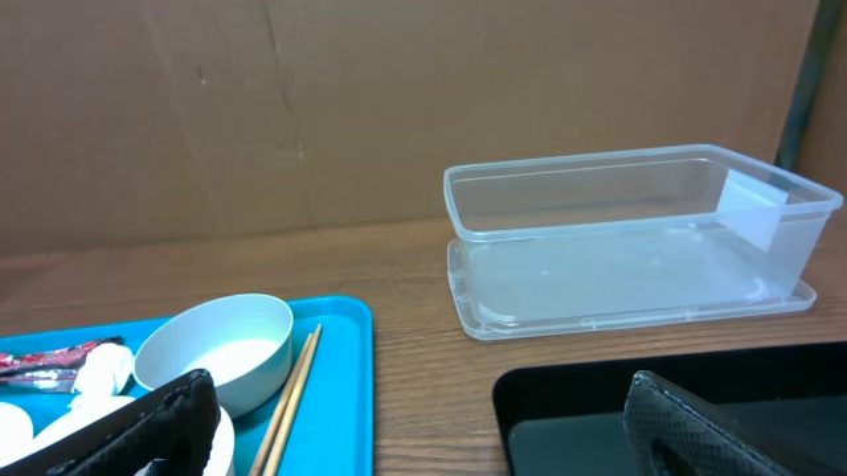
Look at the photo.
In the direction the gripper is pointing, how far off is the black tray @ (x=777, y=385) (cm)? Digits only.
15.5
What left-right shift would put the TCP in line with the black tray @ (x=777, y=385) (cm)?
24.7 right
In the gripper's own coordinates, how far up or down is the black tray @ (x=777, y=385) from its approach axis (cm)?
14.5 down
